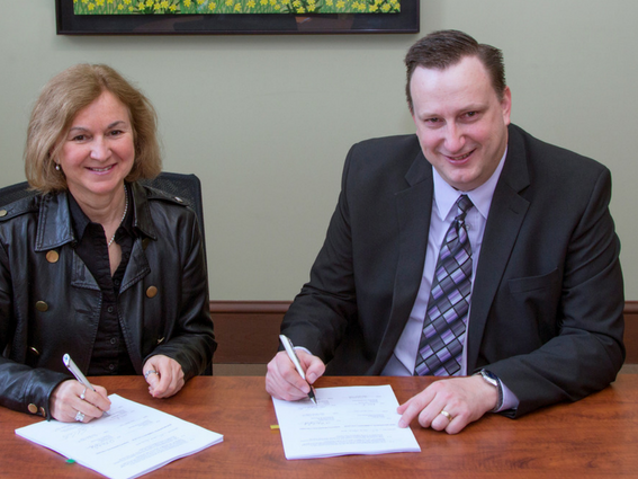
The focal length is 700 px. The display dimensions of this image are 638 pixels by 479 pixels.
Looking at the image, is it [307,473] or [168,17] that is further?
[168,17]

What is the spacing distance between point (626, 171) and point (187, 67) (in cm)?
210

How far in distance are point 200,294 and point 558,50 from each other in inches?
86.0

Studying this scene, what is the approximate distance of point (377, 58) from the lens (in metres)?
3.17

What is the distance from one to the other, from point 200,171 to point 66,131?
5.39 ft

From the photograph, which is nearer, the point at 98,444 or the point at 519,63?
the point at 98,444

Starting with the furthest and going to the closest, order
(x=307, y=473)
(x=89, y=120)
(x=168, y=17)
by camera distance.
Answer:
(x=168, y=17), (x=89, y=120), (x=307, y=473)

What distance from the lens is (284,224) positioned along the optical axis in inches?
132

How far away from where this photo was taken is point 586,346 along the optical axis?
1.50 metres

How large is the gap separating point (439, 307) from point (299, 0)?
5.98 ft

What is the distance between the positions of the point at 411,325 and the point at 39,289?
921 mm

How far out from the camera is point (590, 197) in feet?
5.49

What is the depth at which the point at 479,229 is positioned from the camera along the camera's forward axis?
68.7 inches

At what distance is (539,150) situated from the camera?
1.78 m

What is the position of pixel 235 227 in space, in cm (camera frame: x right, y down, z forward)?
(-40, -6, 335)

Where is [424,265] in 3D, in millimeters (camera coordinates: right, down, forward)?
(266, 65, 1778)

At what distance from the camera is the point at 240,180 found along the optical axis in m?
3.30

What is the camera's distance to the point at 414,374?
5.86 feet

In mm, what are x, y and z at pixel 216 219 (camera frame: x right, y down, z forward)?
(-493, -97, 3347)

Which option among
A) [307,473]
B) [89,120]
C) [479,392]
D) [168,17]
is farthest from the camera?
[168,17]

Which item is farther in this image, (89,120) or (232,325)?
(232,325)

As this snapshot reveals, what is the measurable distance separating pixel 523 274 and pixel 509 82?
1817 mm

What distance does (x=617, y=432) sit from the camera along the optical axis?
49.8 inches
